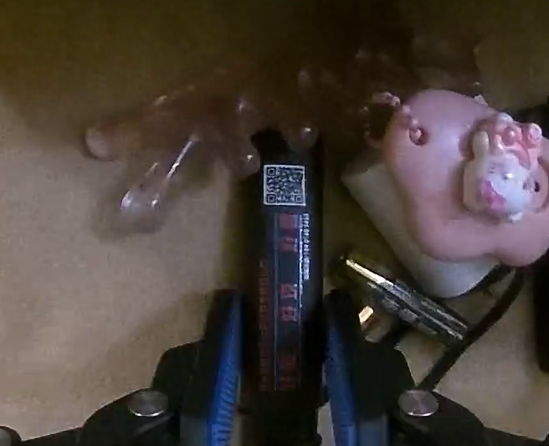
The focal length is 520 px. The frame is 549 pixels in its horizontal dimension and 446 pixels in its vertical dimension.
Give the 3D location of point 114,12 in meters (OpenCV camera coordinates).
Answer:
(-0.043, -0.055, 0.124)

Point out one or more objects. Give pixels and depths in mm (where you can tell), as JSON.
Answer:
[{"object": "pink case", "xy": [479, 186], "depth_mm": 105}, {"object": "clear pink comb", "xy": [195, 143]}]

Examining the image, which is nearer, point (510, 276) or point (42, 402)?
point (42, 402)

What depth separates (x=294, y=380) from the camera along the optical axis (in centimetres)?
11.9

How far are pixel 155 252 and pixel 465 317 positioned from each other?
0.092m

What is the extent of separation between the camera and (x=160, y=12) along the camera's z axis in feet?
0.414

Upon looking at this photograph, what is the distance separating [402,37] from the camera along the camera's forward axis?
139 mm

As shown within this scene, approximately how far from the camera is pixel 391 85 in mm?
136

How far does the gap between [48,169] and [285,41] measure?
72 millimetres

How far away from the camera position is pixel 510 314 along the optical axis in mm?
153

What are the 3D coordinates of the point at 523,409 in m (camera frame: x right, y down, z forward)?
(0.086, 0.067, 0.158)

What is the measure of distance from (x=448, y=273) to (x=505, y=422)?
7.2cm

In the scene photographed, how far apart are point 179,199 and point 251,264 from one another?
0.025 m

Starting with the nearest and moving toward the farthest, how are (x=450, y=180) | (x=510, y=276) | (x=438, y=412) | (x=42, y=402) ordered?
(x=438, y=412), (x=450, y=180), (x=42, y=402), (x=510, y=276)

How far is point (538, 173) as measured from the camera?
11.1 centimetres

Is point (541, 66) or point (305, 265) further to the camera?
point (541, 66)

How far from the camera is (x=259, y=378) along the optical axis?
12.0 centimetres

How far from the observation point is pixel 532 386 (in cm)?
15.8
